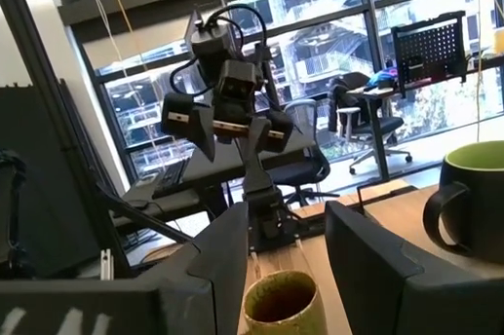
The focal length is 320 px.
**Question:** Do I correct left or right to get aligned with the dark mug at (498, 203)?
**Answer:** right

**Question:** Report fingertip-to-tan mug at (284, 306) range. Use metres. Leave out the unit.
**Answer:** 0.396

**Question:** how much further forward from the fingertips to the dark mug at (498, 203)
Use metres. Leave out the unit.
**Answer:** 0.152

